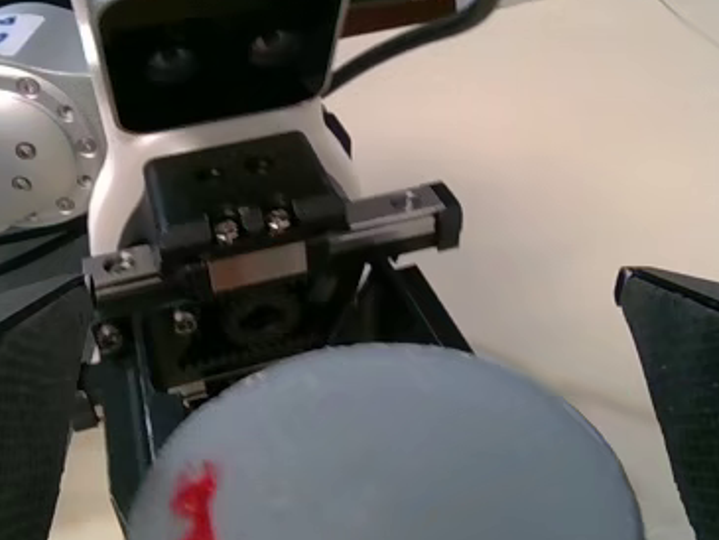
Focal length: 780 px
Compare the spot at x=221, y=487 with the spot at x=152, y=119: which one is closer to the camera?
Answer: The spot at x=221, y=487
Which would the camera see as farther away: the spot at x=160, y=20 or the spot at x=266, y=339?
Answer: The spot at x=266, y=339
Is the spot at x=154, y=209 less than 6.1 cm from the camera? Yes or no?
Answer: No
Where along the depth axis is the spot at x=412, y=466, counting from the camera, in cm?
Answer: About 7.7 cm
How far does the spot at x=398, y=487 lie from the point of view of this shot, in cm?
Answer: About 7.5 cm
